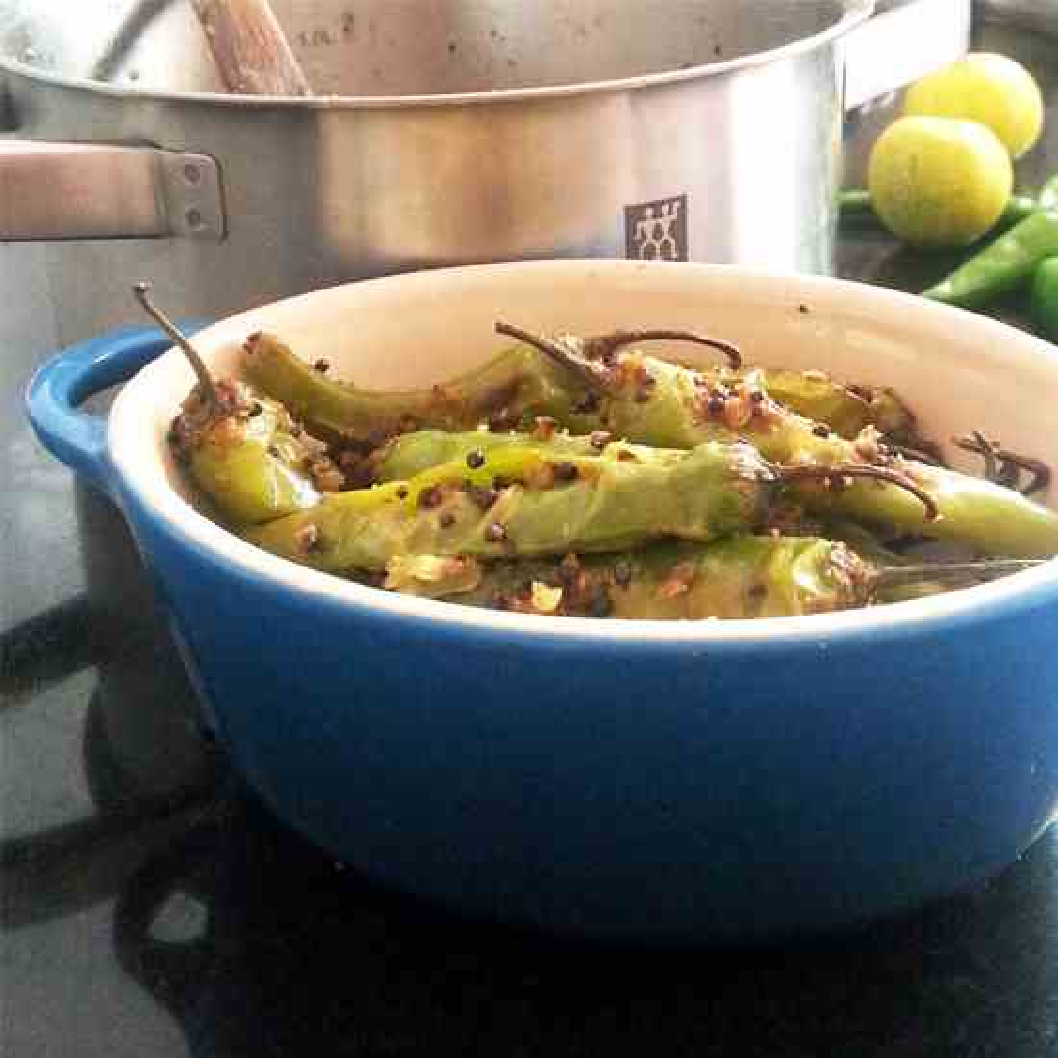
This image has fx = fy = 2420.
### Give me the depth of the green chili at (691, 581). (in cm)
40.4

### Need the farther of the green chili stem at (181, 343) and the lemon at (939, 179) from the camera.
lemon

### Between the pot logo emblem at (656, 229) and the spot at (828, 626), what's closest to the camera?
spot at (828, 626)

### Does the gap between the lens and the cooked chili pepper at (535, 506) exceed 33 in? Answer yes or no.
No

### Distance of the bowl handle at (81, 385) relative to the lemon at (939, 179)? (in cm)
31.9

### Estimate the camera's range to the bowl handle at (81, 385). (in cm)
47.8

